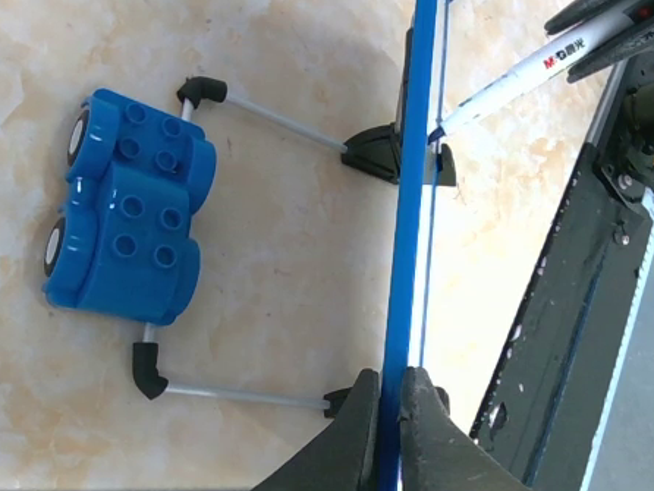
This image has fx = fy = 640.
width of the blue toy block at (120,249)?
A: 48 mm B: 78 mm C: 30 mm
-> A: 48 mm
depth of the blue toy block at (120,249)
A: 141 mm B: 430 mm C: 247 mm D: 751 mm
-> C: 247 mm
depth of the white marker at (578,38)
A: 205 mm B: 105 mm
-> A: 205 mm
